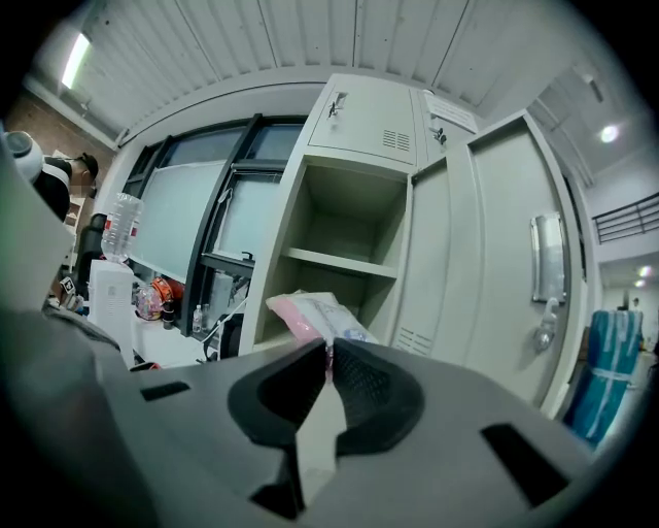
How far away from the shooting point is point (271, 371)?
0.189 feet

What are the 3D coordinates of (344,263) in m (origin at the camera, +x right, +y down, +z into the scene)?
(0.033, 0.004, 0.335)

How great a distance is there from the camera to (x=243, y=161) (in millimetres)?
1101

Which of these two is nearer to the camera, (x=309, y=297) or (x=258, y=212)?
(x=309, y=297)

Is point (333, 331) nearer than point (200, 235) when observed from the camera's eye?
Yes

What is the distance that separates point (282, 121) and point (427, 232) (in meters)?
1.855

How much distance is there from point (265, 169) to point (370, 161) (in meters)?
1.115

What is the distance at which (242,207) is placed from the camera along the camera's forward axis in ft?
3.712

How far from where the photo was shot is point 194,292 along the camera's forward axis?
997 millimetres

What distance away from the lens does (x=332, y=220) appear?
713 millimetres

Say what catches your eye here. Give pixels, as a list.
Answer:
- open locker (309, 206)

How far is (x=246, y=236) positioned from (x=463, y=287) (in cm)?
125.3

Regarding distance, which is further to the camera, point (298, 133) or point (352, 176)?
point (298, 133)

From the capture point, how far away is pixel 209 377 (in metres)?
0.043

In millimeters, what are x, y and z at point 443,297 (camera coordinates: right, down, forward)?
(159, 50, 186)

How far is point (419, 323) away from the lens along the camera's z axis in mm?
215

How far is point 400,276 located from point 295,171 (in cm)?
30.4

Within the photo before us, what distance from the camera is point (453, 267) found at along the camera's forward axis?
0.583ft
